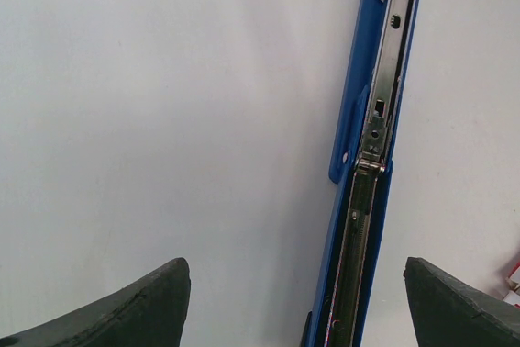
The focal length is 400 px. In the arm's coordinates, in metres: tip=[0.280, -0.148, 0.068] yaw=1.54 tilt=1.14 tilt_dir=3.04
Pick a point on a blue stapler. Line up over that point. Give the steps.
Blue stapler: pixel (360, 163)
Where the gripper would land: (281, 284)
Error right in the image: about 0.037 m
Error up in the image: about 0.058 m
Image right, in the arm's axes = (cos(yaw), sin(yaw)) = (cos(1.54), sin(1.54)) = (0.031, 1.000)
Image up, in the arm's axes = (-sin(yaw), cos(yaw)) = (-1.000, 0.031)
Move = error right * image right + error up * image up = 0.037 * (0.031, 1.000) + 0.058 * (-1.000, 0.031) = (-0.057, 0.039) m
Goal = tip + move = (0.280, -0.148) + (-0.057, 0.039) = (0.223, -0.109) m
Distance to move = sqrt((-0.057)^2 + 0.039^2) = 0.069 m
Lined up to begin with (within 0.02 m)? 0.069 >= 0.02, so no
